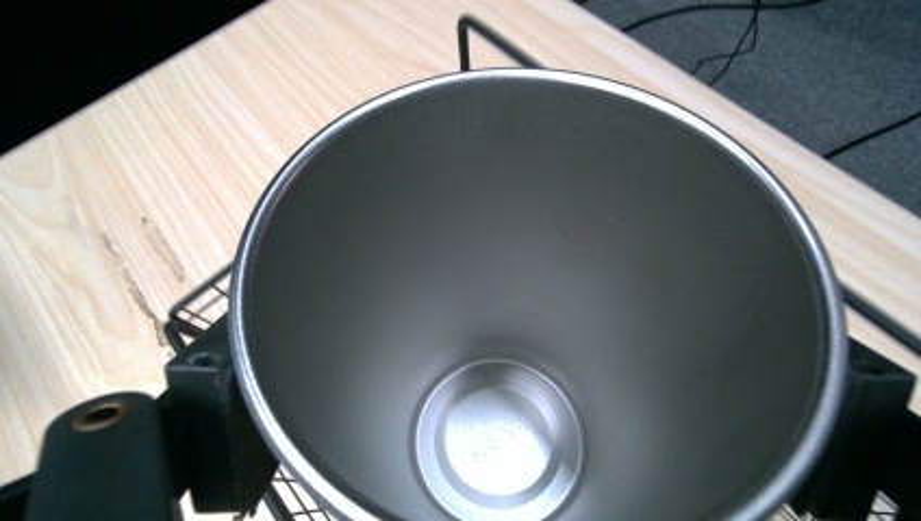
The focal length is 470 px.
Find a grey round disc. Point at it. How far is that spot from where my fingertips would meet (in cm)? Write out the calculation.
Where the fingertips would meet: at (497, 288), depth ≈ 11.2 cm
Grey round disc: at (496, 426), depth ≈ 13.2 cm
Ahead = object depth − fingertip depth = 13.2 − 11.2 = 2.0 cm
Right of the fingertips ≈ 0.1 cm
Down from the fingertips ≈ 4.0 cm
Distance = √(ahead² + right² + down²) = √(2.0² + 0.1² + 4.0²) = 4.5 cm
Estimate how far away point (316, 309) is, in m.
0.086
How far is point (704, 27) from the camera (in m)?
1.203
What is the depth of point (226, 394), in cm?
6.6
